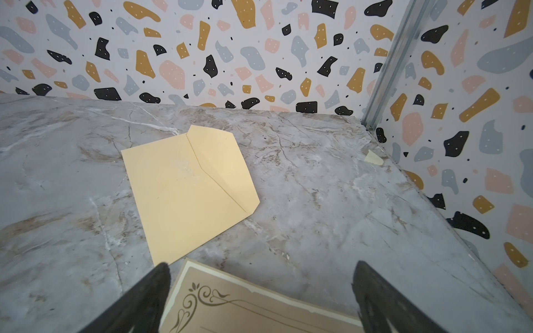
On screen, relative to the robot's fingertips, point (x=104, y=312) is lower.
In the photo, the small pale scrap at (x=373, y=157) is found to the right of the gripper.
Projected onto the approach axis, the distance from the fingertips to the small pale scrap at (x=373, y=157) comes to 9.7 inches.
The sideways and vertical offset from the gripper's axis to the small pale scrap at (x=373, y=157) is 8.1 inches right and 2.2 inches down.
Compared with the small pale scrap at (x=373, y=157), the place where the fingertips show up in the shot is lower.
